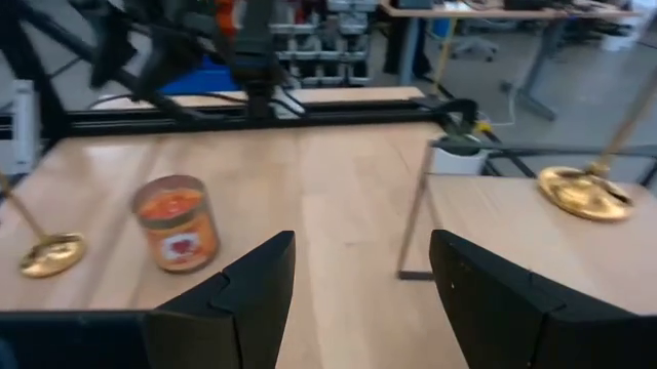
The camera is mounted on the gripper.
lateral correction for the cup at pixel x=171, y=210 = left
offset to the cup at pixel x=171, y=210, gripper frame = left by 18.2 cm, down by 9.5 cm, forward by 23.0 cm
